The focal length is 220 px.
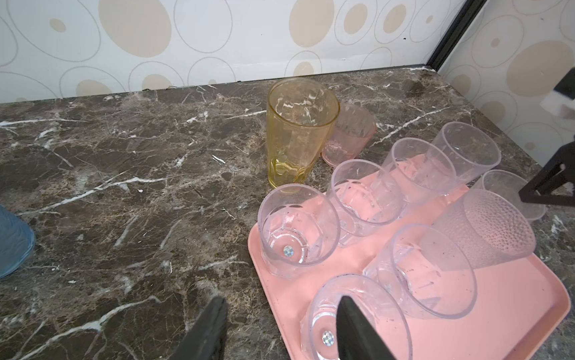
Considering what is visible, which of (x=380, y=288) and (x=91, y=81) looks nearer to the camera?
(x=380, y=288)

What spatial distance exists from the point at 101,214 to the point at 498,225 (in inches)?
18.74

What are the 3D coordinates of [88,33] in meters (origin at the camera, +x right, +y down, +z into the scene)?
(-0.330, -0.227, 0.365)

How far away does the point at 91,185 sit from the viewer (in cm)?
30.8

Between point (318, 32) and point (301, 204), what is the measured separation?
0.42m

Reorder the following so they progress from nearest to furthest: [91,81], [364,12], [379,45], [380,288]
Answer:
[380,288] < [91,81] < [364,12] < [379,45]

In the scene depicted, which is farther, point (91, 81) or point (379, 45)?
point (379, 45)

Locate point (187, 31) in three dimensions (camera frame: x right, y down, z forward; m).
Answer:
(-0.187, -0.259, 0.417)

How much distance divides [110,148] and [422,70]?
2.467 ft

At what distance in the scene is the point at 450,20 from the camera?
0.62m

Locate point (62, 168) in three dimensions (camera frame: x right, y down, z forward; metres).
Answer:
(-0.327, -0.015, 0.314)

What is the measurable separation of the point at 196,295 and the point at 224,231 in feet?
0.26

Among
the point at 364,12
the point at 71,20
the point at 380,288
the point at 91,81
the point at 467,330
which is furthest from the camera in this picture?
the point at 364,12

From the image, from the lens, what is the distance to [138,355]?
0.715ft

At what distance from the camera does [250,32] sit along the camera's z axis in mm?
462

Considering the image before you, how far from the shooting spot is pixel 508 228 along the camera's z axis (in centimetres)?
25.1

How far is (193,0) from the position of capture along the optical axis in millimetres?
389

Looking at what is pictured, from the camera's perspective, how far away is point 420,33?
2.024ft

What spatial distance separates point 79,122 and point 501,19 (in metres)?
0.92

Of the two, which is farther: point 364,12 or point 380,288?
point 364,12

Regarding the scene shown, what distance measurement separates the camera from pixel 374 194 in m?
0.30

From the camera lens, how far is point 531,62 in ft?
1.72

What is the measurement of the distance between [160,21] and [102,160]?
247 millimetres
